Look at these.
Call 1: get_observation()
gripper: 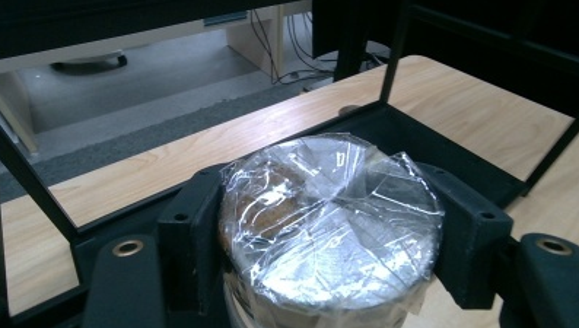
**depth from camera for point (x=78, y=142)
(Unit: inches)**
57.9

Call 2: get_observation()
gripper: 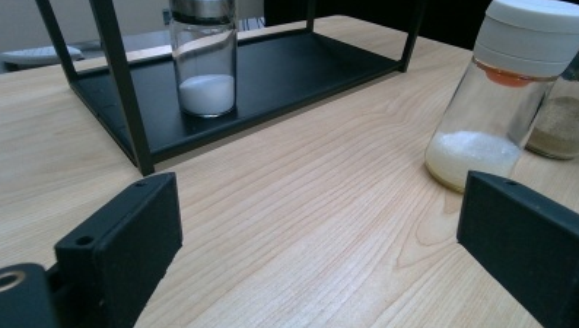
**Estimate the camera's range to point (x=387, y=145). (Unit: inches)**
12.8

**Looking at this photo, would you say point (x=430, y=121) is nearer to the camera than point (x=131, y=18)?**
yes

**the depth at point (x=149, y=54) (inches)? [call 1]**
87.0

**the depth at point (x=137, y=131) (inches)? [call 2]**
9.7

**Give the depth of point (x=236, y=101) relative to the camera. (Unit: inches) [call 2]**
14.0

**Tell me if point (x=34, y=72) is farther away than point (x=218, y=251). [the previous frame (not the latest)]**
yes

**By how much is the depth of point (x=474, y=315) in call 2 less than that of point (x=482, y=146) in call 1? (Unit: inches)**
8.1

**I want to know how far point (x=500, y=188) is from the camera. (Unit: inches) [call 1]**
12.6

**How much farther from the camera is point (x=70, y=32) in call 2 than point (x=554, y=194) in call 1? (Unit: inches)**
37.5

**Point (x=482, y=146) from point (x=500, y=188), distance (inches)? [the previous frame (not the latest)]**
3.5

